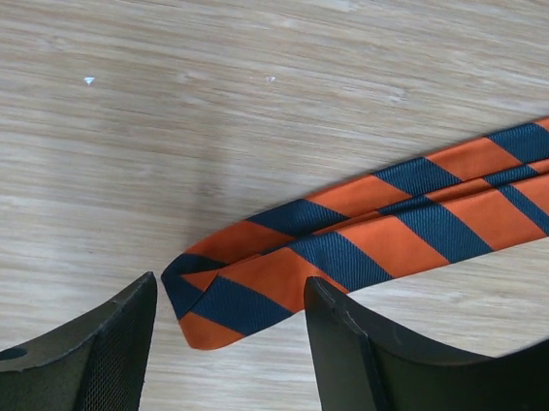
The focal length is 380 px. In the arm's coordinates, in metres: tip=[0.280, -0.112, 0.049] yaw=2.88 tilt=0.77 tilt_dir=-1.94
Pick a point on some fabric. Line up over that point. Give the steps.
Fabric: pixel (466, 201)
Going straight down, the gripper lands at: (227, 268)
Gap right in the picture ≈ 0.118 m
Gap up in the picture ≈ 0.031 m
Picture right, in the arm's axes = (cos(yaw), sin(yaw)) = (cos(2.88), sin(2.88)) = (-0.966, 0.259)
Picture up, in the arm's axes = (-sin(yaw), cos(yaw)) = (-0.259, -0.966)
Move = gap right × picture right + gap up × picture up = 0.118 × (-0.966, 0.259) + 0.031 × (-0.259, -0.966) = (-0.122, 0.001) m
New position = tip + move = (0.280, -0.112) + (-0.122, 0.001) = (0.158, -0.111) m
Distance to move = √((-0.122)² + 0.001²) = 0.122 m
Already lined up (within 0.02 m)? 0.122 ≥ 0.02, so no
